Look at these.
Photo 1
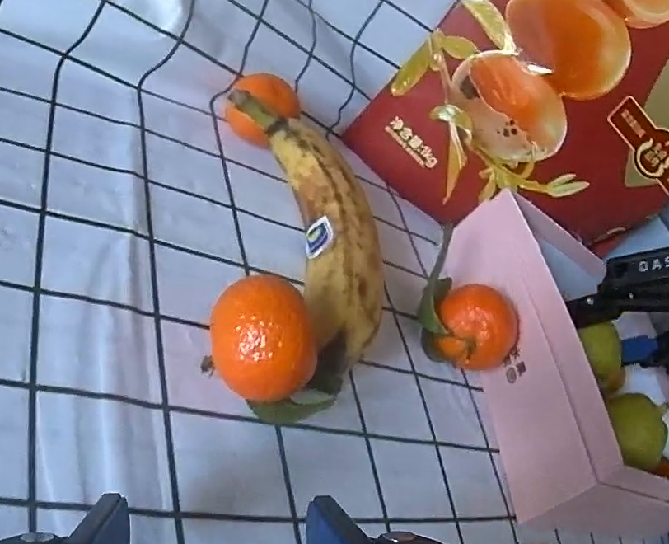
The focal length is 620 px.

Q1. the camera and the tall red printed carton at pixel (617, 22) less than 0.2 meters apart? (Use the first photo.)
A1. no

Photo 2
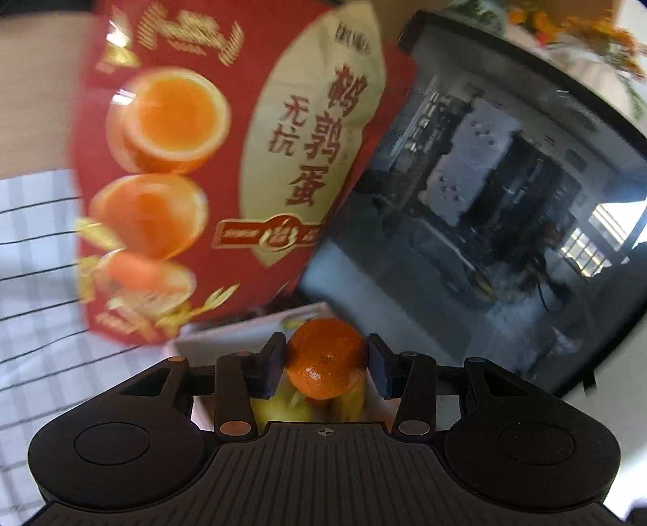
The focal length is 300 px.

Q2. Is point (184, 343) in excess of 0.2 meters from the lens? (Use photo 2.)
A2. yes

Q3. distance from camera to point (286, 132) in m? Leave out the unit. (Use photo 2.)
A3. 0.213

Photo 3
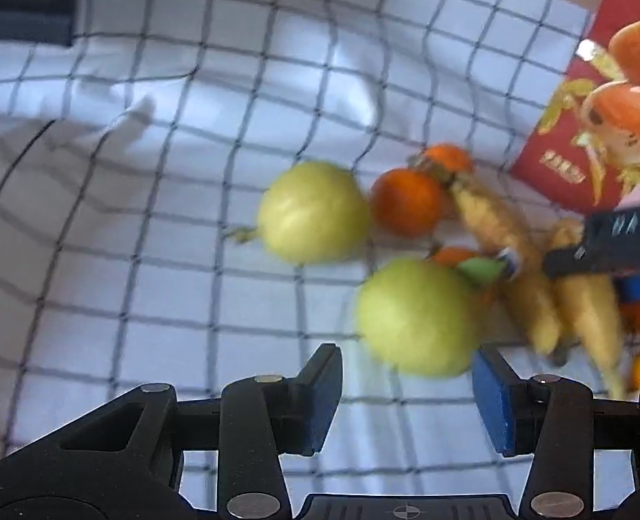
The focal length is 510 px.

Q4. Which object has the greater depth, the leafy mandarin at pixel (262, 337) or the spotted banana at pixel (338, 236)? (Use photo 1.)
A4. spotted banana

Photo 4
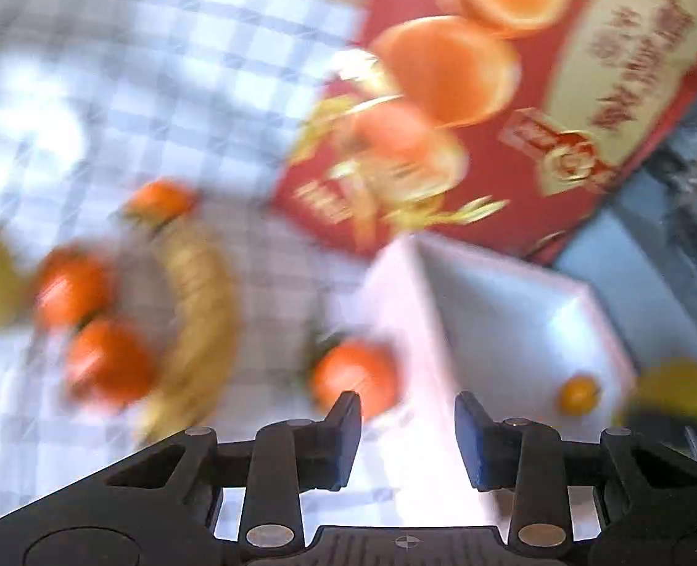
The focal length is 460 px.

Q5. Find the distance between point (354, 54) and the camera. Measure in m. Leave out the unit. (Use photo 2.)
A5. 0.207

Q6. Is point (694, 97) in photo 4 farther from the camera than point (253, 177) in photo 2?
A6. yes

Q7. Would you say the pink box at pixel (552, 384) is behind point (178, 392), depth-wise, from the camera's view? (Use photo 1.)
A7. yes

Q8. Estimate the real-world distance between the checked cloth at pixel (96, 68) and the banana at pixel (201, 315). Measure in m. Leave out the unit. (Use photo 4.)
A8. 0.190

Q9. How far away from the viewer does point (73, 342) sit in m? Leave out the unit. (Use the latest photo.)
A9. 0.193

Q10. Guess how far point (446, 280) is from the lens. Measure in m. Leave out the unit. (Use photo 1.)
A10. 0.333

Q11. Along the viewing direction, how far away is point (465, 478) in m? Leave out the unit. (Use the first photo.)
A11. 0.286

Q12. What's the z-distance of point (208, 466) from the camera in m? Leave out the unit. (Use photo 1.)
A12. 0.196

